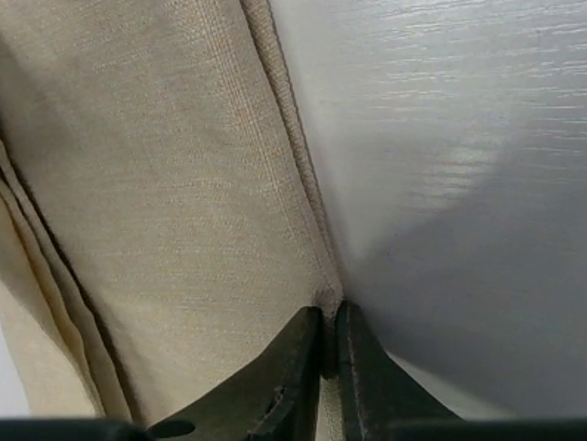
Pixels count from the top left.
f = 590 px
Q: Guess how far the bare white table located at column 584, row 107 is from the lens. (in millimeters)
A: About 91 millimeters
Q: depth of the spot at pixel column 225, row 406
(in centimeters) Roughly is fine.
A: About 8 centimeters
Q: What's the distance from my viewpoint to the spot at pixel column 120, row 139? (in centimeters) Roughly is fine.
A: About 17 centimeters
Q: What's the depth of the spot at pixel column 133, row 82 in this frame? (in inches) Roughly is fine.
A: About 6 inches
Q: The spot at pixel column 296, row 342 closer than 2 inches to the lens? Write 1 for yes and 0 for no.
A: 0
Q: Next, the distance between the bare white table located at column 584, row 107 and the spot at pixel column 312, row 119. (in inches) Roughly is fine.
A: About 2 inches
